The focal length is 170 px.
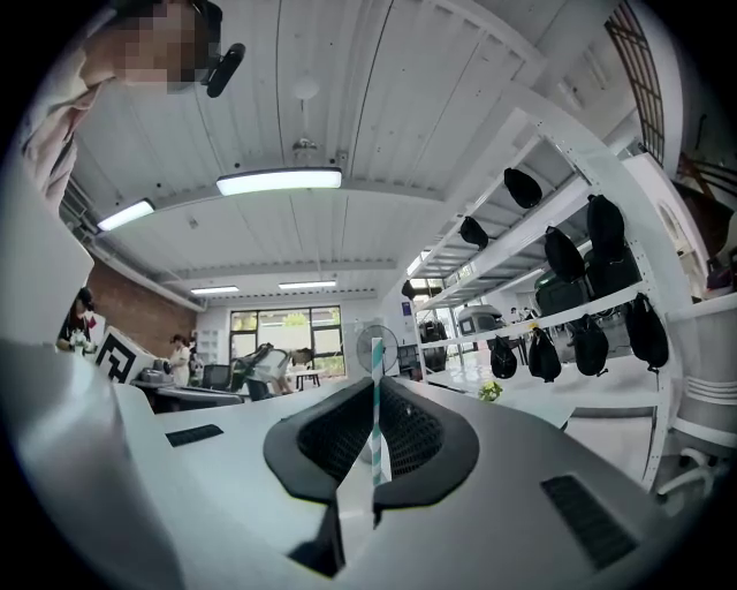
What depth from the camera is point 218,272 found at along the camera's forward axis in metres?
2.937

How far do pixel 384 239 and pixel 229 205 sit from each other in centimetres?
241.6

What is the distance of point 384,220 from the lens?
255.5 centimetres

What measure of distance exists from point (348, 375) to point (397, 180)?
4.464 metres

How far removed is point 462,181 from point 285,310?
519.4cm

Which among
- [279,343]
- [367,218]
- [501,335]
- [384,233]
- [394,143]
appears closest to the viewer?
[501,335]

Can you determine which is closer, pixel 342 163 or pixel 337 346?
pixel 342 163

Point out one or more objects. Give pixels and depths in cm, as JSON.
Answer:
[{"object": "thin green-and-white striped straw", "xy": [375, 405], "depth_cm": 10.0}]

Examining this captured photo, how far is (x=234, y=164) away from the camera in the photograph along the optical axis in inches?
50.25

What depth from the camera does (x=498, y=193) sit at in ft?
3.009

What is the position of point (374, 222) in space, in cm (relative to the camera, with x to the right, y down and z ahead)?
(1.2, -108.7, 257.3)

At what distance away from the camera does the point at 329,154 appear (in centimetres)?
147.7

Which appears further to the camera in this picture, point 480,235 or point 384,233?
point 384,233

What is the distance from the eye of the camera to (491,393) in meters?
0.634

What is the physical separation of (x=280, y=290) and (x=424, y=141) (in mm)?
4745

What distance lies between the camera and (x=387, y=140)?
1.401m

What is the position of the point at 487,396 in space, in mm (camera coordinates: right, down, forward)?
(510, 466, 633)

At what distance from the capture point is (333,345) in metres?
4.835
